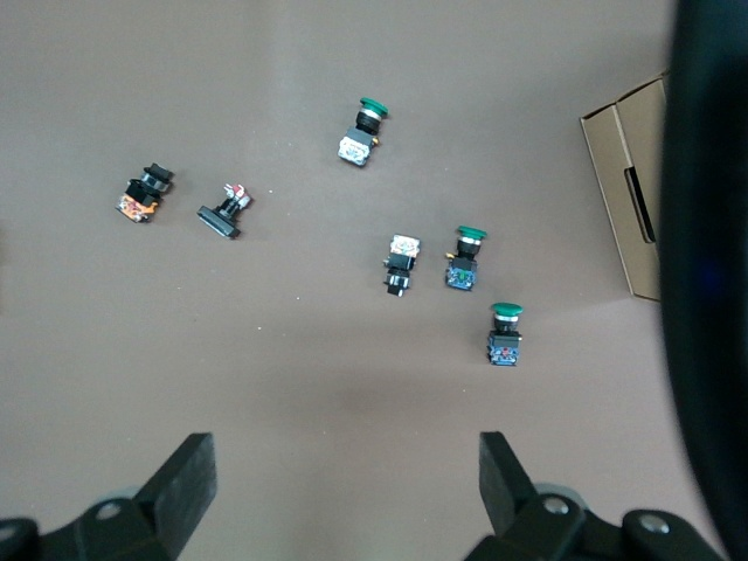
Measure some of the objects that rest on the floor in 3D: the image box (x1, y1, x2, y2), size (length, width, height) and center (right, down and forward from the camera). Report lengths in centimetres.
- small toy robot: [338, 97, 388, 167], [7.9, 4.0, 2.2], [-1.2, -18.4, 56.7] cm
- small toy robot: [198, 183, 252, 238], [6.3, 5.3, 2.7], [-18.4, -9.0, 58.2] cm
- small toy robot: [117, 164, 173, 223], [7.7, 3.8, 2.9], [-29.1, -11.3, 58.3] cm
- small toy robot: [445, 226, 487, 291], [7.8, 3.9, 2.0], [11.5, -2.9, 58.0] cm
- small toy robot: [487, 303, 524, 366], [7.8, 3.8, 2.5], [16.9, 6.9, 58.6] cm

